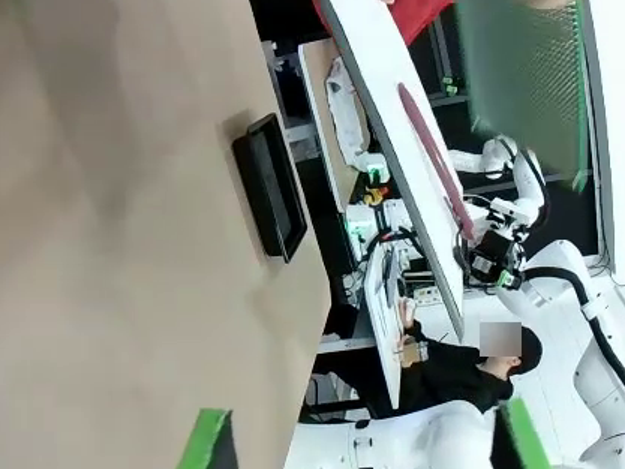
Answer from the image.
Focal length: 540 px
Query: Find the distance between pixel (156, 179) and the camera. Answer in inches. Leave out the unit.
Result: 19
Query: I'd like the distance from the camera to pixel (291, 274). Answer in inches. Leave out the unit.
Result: 32
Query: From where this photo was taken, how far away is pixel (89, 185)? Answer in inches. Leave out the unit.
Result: 15
